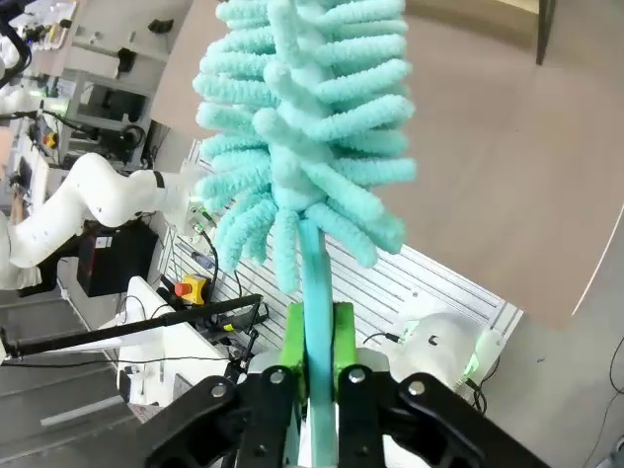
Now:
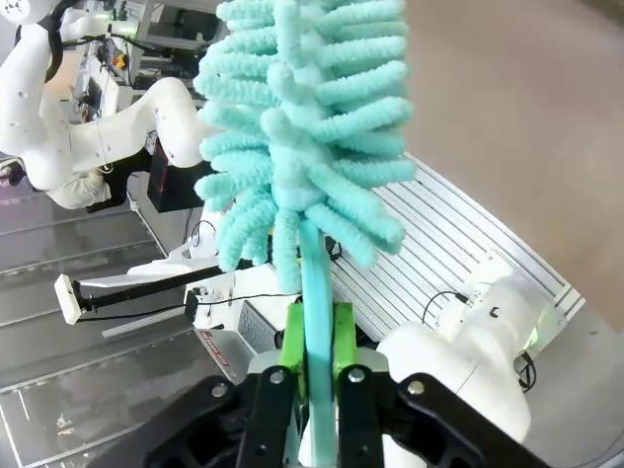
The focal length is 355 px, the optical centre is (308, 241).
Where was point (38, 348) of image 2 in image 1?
out of view
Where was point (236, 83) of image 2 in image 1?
moved
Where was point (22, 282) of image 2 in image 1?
out of view
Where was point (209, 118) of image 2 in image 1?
on the gripper
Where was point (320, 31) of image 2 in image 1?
moved
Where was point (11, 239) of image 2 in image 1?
out of view
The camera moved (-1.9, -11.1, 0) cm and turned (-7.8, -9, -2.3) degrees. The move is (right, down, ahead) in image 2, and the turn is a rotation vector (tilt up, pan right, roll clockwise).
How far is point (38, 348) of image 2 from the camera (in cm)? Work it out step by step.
In image 1: out of view, so can't triangulate
Depth by eye ≈ 241.4 cm
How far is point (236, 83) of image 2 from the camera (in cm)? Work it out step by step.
In image 1: it moved, so can't triangulate
Depth by eye ≈ 9.7 cm
